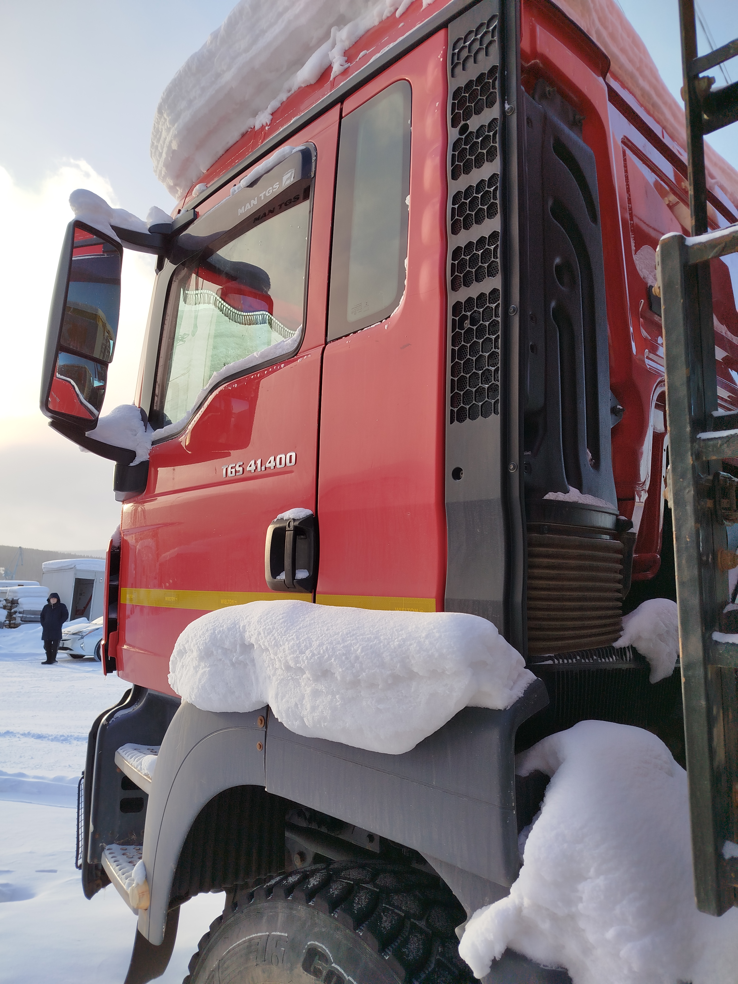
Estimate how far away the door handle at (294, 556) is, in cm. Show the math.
Endpoints: (293, 508), (290, 591)
Actual size ≈ 20.6 cm
Size in pixels = √((293 - 290)² + (591 - 508)²) = 83 px
Focal length ≈ 680 px
Depth = focal length · actual size / size in pixels = 680 · 20.6 / 83 = 168.8 cm
